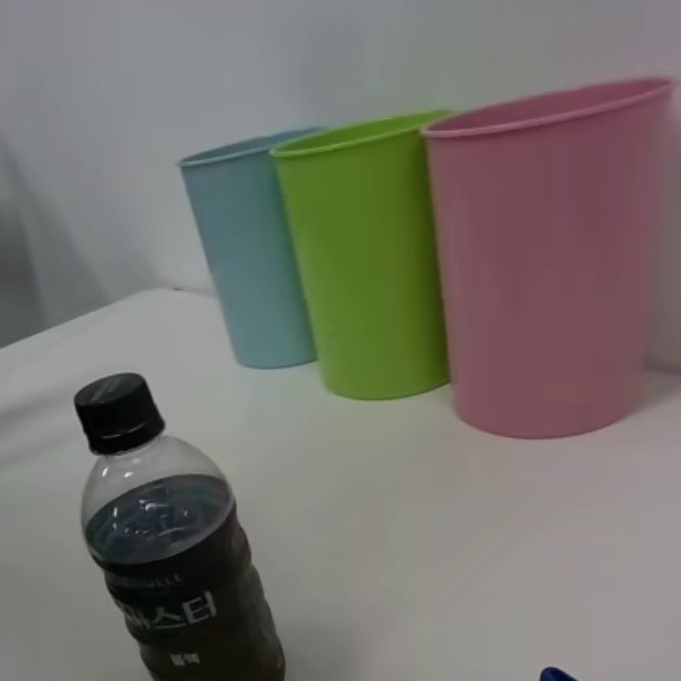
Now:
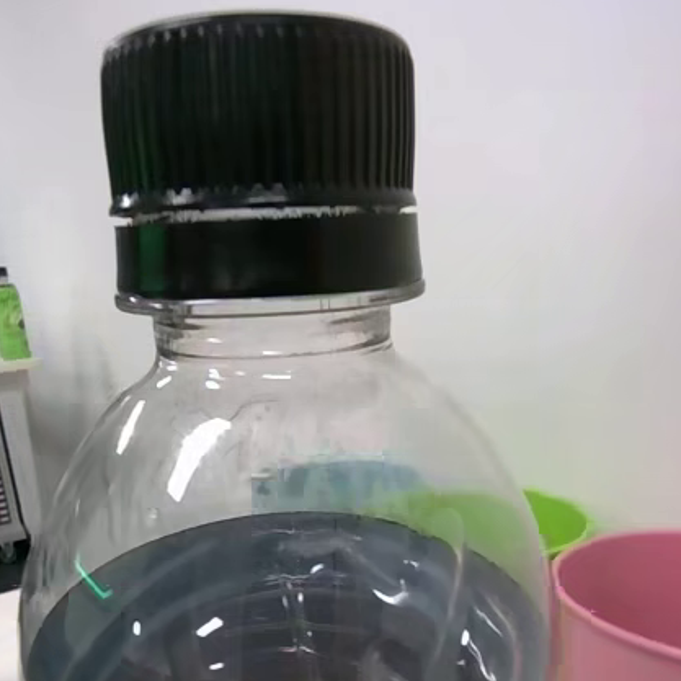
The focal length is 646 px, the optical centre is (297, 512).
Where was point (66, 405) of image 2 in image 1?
out of view
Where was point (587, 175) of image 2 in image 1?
out of view
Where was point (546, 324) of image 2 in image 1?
out of view
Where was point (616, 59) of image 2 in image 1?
out of view
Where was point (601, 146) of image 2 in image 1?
out of view
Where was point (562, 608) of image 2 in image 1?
[429, 140]
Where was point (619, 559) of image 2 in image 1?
[479, 126]
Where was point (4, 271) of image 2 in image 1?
out of view
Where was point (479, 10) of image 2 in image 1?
out of view
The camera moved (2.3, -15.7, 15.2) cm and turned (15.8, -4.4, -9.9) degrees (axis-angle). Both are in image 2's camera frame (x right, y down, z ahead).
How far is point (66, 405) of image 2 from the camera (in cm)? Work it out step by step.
Same point in image 1: out of view, so can't triangulate
Estimated depth ≈ 189.4 cm
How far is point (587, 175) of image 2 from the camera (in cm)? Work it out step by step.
Same point in image 1: out of view, so can't triangulate
Estimated depth ≈ 42.6 cm
